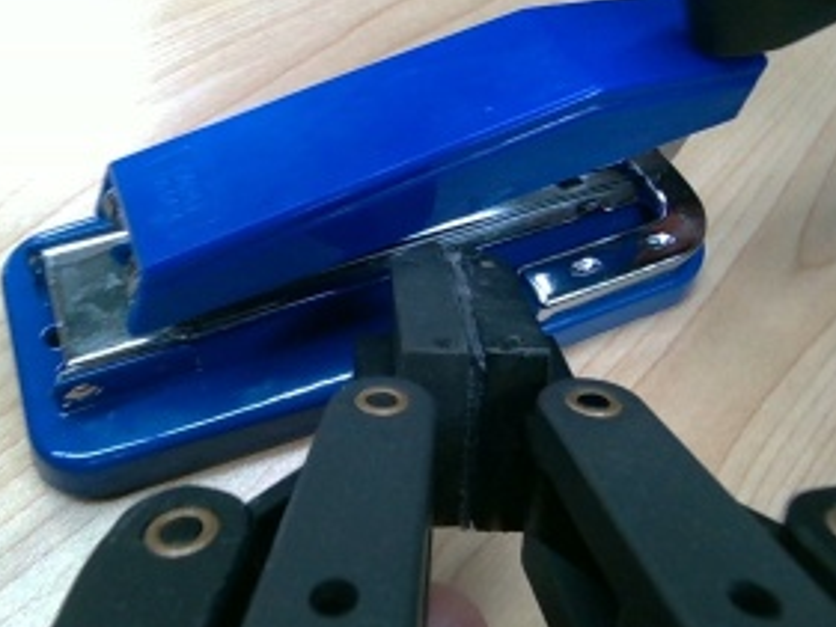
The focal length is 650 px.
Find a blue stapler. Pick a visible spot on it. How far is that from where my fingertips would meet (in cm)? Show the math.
Where the fingertips would meet: pixel (438, 303), depth ≈ 11.2 cm
Blue stapler: pixel (194, 301), depth ≈ 9.3 cm
Ahead = object depth - fingertip depth = 9.3 - 11.2 = -1.9 cm
Right of the fingertips ≈ -3.7 cm
Down from the fingertips ≈ -0.1 cm
Straight-line distance = sqrt(ahead^2 + right^2 + down^2) = sqrt((-1.9)^2 + (-3.7)^2 + (-0.1)^2) = 4.2 cm
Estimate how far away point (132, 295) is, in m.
0.093
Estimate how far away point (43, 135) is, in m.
0.144
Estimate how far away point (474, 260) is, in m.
0.085
